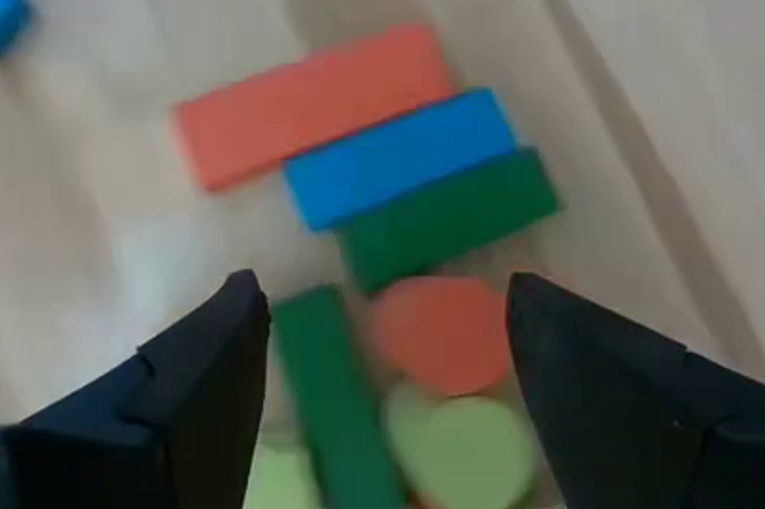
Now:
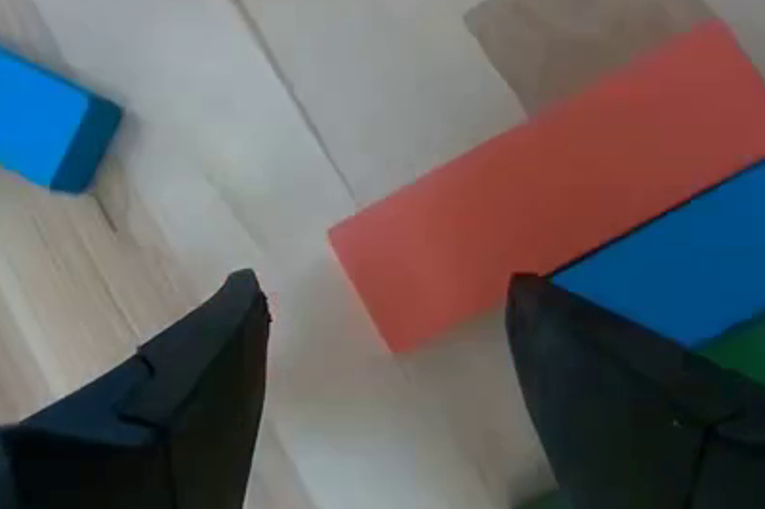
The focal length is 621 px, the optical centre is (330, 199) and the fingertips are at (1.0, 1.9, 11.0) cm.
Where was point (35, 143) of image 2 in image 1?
out of view
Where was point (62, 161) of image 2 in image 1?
out of view
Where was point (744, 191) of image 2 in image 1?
[418, 121]
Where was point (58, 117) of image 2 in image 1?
out of view
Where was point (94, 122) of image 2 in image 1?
[13, 10]
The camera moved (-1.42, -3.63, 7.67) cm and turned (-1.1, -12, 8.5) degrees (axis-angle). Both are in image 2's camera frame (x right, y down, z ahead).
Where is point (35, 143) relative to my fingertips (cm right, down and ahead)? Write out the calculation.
Same point in image 1: out of view, so can't triangulate
Depth by eye ≈ 14.2 cm
Right of the camera = (x − centre x) × depth ÷ focal length = (35 − 330) × 14.2 ÷ 621 = -6.7 cm
Down from the camera = (y − centre y) × depth ÷ focal length = (143 − 199) × 14.2 ÷ 621 = -1.3 cm
From the fingertips = (right, down, depth) − fingertips = (-6.7, -1.3, 14.2) − (1.0, 1.9, 11.0) = (-7.7, -3.2, 3.2) cm
Between the fingers? no
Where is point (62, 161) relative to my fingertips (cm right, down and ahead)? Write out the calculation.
Same point in image 1: out of view, so can't triangulate
Depth by eye ≈ 14.1 cm
Right of the camera = (x − centre x) × depth ÷ focal length = (62 − 330) × 14.1 ÷ 621 = -6.1 cm
Down from the camera = (y − centre y) × depth ÷ focal length = (161 − 199) × 14.1 ÷ 621 = -0.9 cm
From the fingertips = (right, down, depth) − fingertips = (-6.1, -0.9, 14.1) − (1.0, 1.9, 11.0) = (-7.1, -2.8, 3.1) cm
Between the fingers? no
